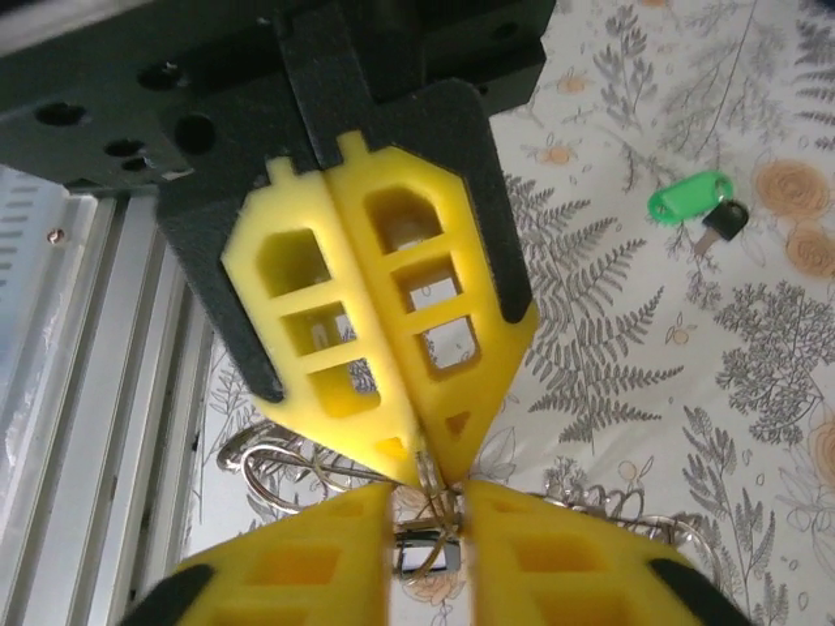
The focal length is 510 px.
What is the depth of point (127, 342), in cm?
27.2
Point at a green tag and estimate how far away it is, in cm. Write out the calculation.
Position in the image: (697, 194)
Endpoints: (649, 214), (729, 181)
Size in pixels = sqrt((729 - 649)^2 + (214 - 181)^2) = 87 px
Actual size: about 4.8 cm
Distance = focal length * actual size / size in pixels = 510 * 4.8 / 87 = 28.1 cm
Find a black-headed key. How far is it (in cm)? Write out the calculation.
Position in the image: (726, 221)
Endpoints: (705, 216), (728, 239)
Size in pixels = sqrt((728 - 705)^2 + (239 - 216)^2) = 33 px
Actual size: about 1.7 cm
Distance = focal length * actual size / size in pixels = 510 * 1.7 / 33 = 26.3 cm
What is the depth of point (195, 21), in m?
0.070
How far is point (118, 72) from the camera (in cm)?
7.1
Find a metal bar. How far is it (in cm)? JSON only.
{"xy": [82, 481], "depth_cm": 24.5}
